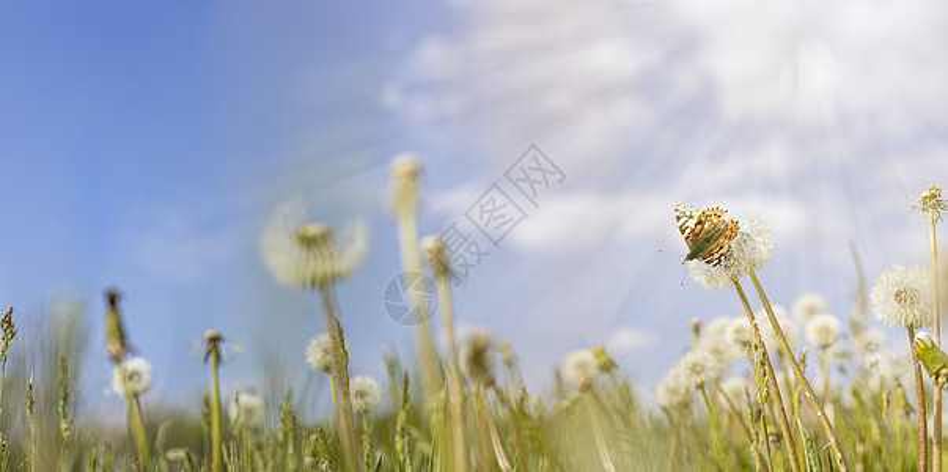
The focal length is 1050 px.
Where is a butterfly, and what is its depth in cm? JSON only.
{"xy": [706, 233], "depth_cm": 63.0}
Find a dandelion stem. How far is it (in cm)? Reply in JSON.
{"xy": [712, 425], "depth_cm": 80.4}
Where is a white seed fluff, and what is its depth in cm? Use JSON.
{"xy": [903, 296], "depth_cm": 68.1}
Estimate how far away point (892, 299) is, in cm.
68.4
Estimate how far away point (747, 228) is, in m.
0.651
